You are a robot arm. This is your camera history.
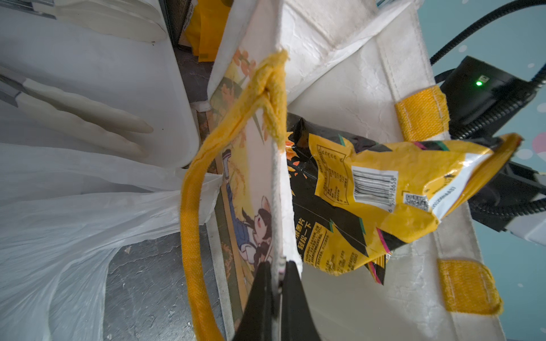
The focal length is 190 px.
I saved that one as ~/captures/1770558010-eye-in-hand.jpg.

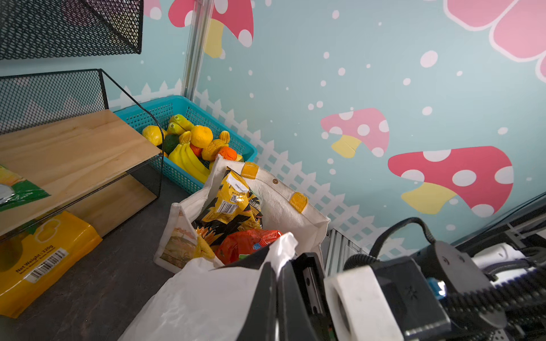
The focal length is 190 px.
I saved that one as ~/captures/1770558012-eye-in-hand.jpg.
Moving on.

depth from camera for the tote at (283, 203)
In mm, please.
~461 millimetres

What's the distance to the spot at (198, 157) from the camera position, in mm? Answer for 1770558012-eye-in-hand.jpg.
~631 millimetres

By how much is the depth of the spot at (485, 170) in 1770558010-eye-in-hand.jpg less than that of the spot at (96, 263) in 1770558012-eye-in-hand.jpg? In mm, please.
263 millimetres

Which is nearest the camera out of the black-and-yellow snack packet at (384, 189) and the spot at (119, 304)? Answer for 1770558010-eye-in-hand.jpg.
The black-and-yellow snack packet at (384, 189)

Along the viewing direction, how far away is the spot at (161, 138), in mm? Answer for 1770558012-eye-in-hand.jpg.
~562 millimetres

